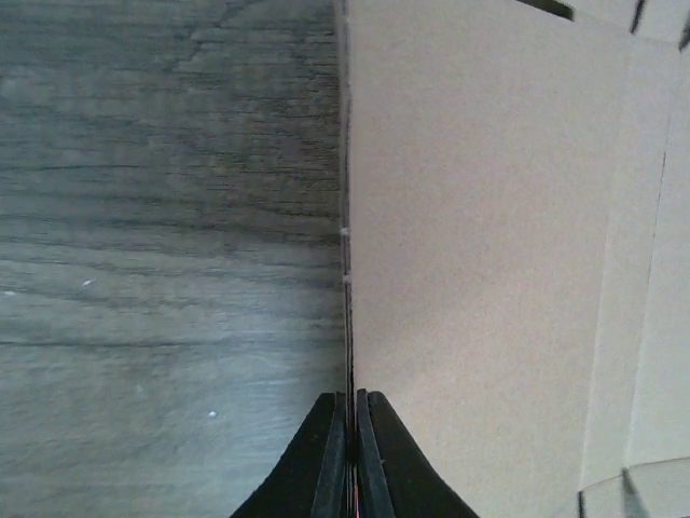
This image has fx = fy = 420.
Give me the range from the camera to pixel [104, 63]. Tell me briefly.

Close to 0.136 m.

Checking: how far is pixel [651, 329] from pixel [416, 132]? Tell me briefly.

Somewhere around 0.141 m.

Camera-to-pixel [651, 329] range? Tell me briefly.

Around 0.187 m.

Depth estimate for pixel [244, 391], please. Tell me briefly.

0.168 m.

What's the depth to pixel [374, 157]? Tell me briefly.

Estimated at 0.145 m.

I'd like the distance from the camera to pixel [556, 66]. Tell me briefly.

0.151 m from the camera.

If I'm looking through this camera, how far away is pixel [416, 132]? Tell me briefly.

Pixel [416, 132] sits about 0.146 m away.

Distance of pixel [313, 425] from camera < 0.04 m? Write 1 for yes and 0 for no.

0

